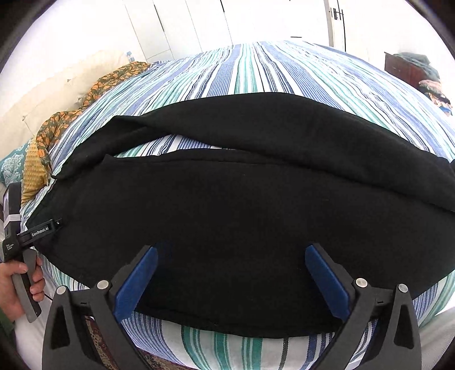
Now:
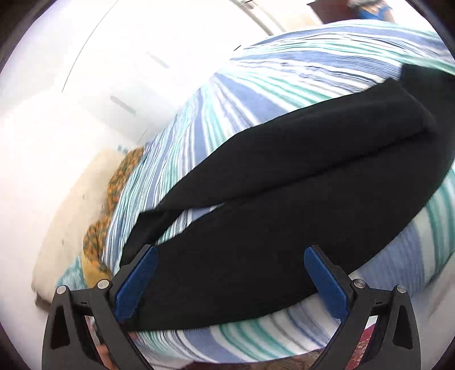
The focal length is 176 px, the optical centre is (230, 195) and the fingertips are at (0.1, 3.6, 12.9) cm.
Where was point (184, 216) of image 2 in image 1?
[167, 141]
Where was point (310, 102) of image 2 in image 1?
[369, 119]
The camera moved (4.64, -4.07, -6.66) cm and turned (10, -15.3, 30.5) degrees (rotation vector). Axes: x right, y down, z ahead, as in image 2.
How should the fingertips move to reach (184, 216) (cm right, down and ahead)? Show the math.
Match in image 1: (167, 141)
Lens distortion: too large to triangulate
Estimated depth ~ 32.8 cm
Right of the camera ~ -8.8 cm
Down from the camera ~ 4.1 cm
Offset = (right, down, depth) - fingertips = (-8.8, 4.1, 32.8) - (0.1, 3.6, 12.9) = (-8.9, 0.5, 19.9) cm
Between the fingers? no
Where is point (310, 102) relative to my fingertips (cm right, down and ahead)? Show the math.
Match in image 1: (369, 119)
Lens distortion: too large to triangulate
Estimated depth ~ 21.2 cm
Right of the camera ~ 11.9 cm
Down from the camera ~ -13.6 cm
Offset = (right, down, depth) - fingertips = (11.9, -13.6, 21.2) - (0.1, 3.6, 12.9) = (11.8, -17.2, 8.3) cm
Between the fingers? no
